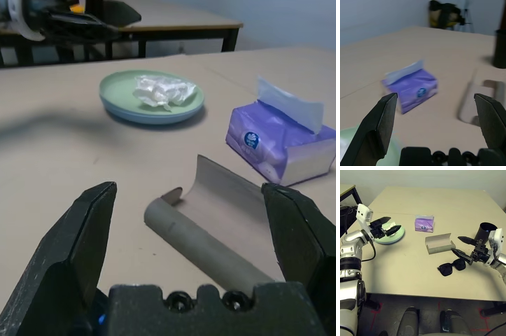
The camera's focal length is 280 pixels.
Q1. Estimate how far from the lens point (x=77, y=305) is. (Unit: metres)
A1. ~0.085 m.

Q2. Tell me the distance from the viewpoint to point (x=257, y=174). (Unit: metres)
A2. ~0.374 m.

Q3. Less than 0.2 m between the lens and point (x=18, y=187)?
A3. No.

Q4. which one closer to camera, point (x=51, y=237) or point (x=14, y=13)?
A4. Point (x=51, y=237).

